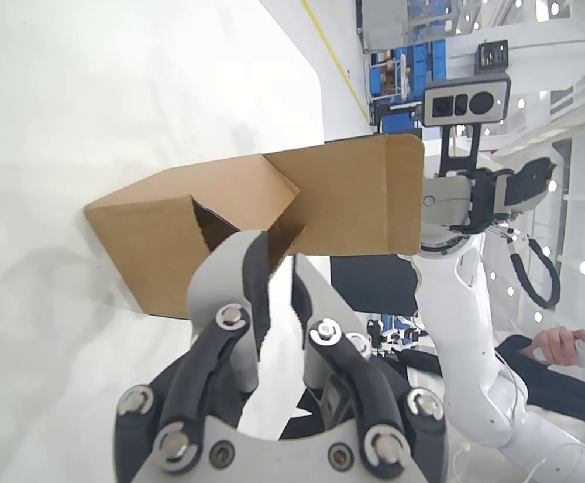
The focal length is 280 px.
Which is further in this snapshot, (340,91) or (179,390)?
(340,91)

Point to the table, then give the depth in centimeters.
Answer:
[62,93], 14.9 centimeters

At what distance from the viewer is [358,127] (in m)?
5.400

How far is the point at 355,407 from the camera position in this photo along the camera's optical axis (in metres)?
0.064

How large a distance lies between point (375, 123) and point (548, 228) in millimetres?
4277

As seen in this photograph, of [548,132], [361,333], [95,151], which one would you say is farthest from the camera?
[548,132]

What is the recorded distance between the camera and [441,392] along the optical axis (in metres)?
0.659

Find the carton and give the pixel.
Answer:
[161, 239]

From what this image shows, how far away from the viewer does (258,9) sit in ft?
1.184

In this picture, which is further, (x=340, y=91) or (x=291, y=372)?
(x=340, y=91)

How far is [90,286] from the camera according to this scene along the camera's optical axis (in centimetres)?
15.9

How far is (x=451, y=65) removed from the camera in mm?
6461

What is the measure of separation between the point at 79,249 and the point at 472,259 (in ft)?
1.260

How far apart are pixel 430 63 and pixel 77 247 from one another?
324.04 inches

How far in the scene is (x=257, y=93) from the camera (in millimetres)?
358

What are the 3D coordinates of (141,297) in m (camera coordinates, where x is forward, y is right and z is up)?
(0.183, -0.103, -0.038)

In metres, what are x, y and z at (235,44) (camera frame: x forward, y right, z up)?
(0.312, -0.063, 0.217)

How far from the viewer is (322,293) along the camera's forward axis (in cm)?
10.1

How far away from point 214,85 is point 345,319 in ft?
0.903
